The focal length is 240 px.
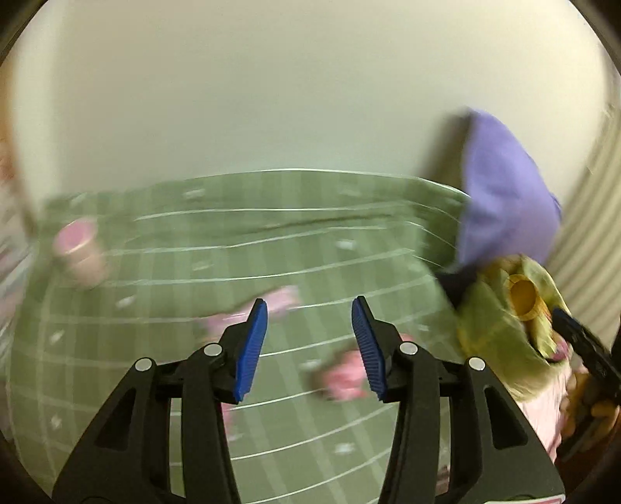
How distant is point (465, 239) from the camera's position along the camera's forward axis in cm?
33.1

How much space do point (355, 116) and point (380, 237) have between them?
0.170 metres

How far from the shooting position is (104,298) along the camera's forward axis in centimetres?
19.3

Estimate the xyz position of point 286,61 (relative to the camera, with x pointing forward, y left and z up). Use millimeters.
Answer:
(192, 22, 198)

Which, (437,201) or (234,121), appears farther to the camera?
(437,201)

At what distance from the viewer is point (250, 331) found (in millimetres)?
91

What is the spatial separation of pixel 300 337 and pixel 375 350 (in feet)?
0.608

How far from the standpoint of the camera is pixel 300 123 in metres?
0.254

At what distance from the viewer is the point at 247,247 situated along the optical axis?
30.0 centimetres

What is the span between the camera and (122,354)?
16.6cm

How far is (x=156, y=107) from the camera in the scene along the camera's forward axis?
0.182m

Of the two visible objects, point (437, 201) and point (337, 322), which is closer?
point (337, 322)

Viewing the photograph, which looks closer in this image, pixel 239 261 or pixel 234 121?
pixel 234 121

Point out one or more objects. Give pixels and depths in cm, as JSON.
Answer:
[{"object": "green checked sheet", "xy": [233, 233], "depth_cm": 29.0}]

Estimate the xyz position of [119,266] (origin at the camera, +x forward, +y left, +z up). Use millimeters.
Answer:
(226, 232, -20)

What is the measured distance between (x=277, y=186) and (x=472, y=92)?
359 mm

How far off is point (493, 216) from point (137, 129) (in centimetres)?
53.2

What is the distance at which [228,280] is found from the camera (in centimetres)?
27.4
